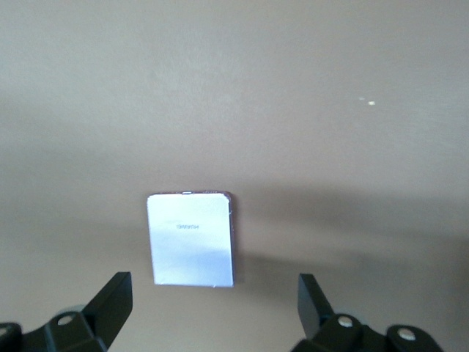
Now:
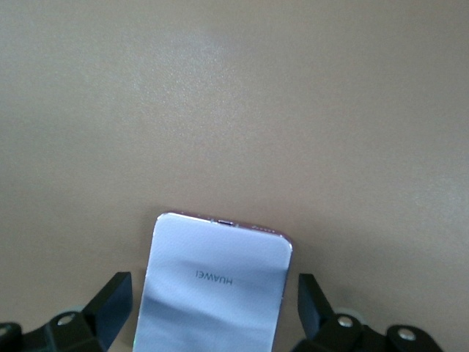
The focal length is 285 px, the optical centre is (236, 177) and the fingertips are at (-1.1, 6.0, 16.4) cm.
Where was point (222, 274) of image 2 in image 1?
[191, 223]
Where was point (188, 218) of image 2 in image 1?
[165, 195]
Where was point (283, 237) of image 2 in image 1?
[223, 194]
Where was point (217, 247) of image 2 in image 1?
[185, 208]
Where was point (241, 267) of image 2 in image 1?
[201, 217]
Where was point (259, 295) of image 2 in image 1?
[216, 231]
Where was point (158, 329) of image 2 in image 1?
[165, 262]
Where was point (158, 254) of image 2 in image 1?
[153, 220]
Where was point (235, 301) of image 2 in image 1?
[203, 237]
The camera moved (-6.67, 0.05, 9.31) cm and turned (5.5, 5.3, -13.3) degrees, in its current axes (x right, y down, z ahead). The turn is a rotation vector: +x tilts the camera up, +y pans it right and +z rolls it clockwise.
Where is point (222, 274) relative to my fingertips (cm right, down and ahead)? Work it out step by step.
Same point in image 1: (191, 223)
Lens distortion: small
With the camera's turn undone = (191, 223) rotated by (-5.5, -5.3, 13.3) degrees = (150, 237)
Disparity in x = 150 − 222 = -72 px
Pixels from centre = 150 − 236 = -86 px
Depth = (focal length × move right − pixels from centre × move ahead) / disparity = (285 × (-6.67) − (-86) × 9.31) / (-72) = (-1900.95 − (-800.66)) / (-72) = -1100.29 / (-72) = 15.3 cm
Right of the camera = (x − centre x) × depth / focal length = (222 − 236) × 15.3 / 285 = -0.8 cm
Down from the camera = (y − centre y) × depth / focal length = (274 − 177) × 15.3 / 285 = 5.2 cm
From the fingertips = (right, down, depth) − fingertips = (-0.8, 5.2, 15.3) − (-1.1, 6.0, 16.4) = (0.3, -0.8, -1.1) cm
Would the fingertips close on that exact spot? yes
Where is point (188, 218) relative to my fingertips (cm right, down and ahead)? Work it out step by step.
Same point in image 1: (165, 195)
Lens distortion: small
With the camera's turn undone = (165, 195) rotated by (-5.5, -5.3, 13.3) degrees = (130, 203)
Disparity in x = 130 − 188 = -58 px
Pixels from centre = 130 − 236 = -106 px
Depth = (focal length × move right − pixels from centre × move ahead) / disparity = (285 × (-6.67) − (-106) × 9.31) / (-58) = (-1900.95 − (-986.86)) / (-58) = -914.09 / (-58) = 15.8 cm
Right of the camera = (x − centre x) × depth / focal length = (188 − 236) × 15.8 / 285 = -2.7 cm
Down from the camera = (y − centre y) × depth / focal length = (218 − 177) × 15.8 / 285 = 2.3 cm
From the fingertips = (right, down, depth) − fingertips = (-2.7, 2.3, 15.8) − (-1.1, 6.0, 16.4) = (-1.6, -3.7, -0.6) cm
Would the fingertips close on that exact spot? no
